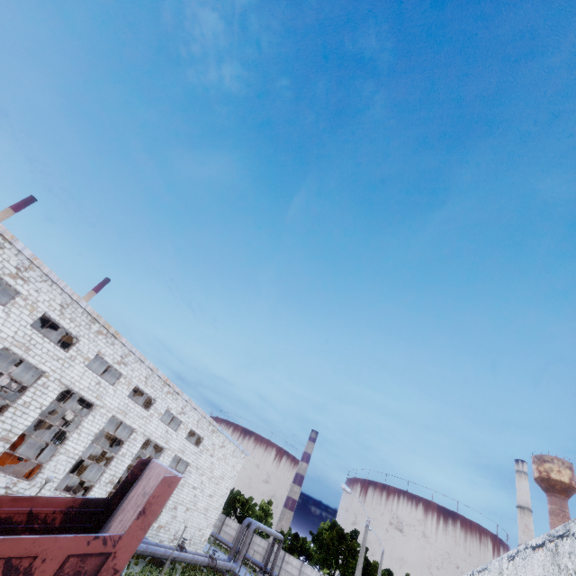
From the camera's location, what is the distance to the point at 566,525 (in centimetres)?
509

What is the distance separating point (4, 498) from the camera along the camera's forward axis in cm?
666

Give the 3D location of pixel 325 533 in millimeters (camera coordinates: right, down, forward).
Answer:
(6456, 42392, 49781)

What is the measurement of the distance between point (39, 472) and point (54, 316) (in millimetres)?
9976

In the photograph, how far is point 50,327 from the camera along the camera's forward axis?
29484 mm

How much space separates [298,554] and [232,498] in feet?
46.8

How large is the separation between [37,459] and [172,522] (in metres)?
14.6

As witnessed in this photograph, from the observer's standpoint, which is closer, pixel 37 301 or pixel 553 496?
pixel 37 301

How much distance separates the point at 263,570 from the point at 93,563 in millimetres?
47954

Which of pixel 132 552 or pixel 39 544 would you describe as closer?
pixel 39 544

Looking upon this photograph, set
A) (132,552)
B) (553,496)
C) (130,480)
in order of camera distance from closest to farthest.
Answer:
(132,552) < (130,480) < (553,496)

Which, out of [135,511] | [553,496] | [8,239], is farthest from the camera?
[553,496]

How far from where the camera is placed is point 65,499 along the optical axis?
23.6ft

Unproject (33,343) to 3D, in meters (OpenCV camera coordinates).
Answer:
(-15.17, 3.30, 17.19)

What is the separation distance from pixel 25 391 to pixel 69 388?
2398mm

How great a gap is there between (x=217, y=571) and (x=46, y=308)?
102 ft

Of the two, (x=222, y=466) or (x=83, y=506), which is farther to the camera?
(x=222, y=466)

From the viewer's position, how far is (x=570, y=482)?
62.9m

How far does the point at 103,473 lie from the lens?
21.8 m

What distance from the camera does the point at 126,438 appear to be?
2330cm

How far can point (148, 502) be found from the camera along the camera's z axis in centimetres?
573

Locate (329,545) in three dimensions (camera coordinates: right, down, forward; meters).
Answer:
(6.74, 41.52, 46.38)

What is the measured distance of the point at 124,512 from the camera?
7023 mm
